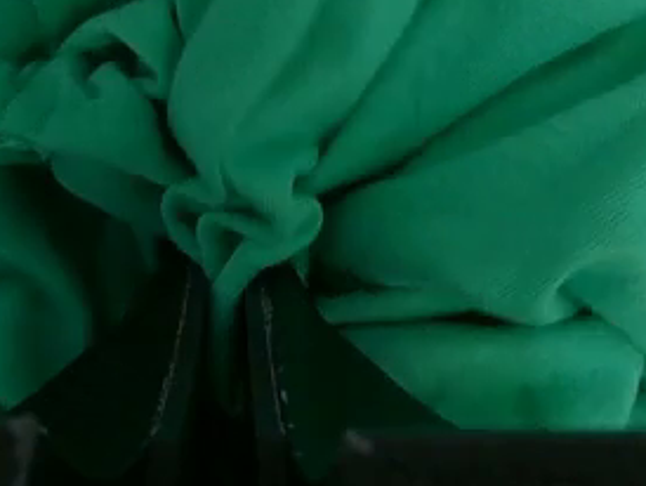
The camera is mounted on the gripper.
1. If I'm looking through this camera, how far away is the spot at (x=331, y=444)? Measure in centimetres. Round it. Leave out the unit.
7
2. What's the distance from my viewpoint to the spot at (x=305, y=107)? Measure in centimetres. Round it. Leave out the unit.
12
3. Find the distance between the spot at (x=597, y=260) and the spot at (x=331, y=444). Measure in centimetres. Round it. Leave out the unit.
6
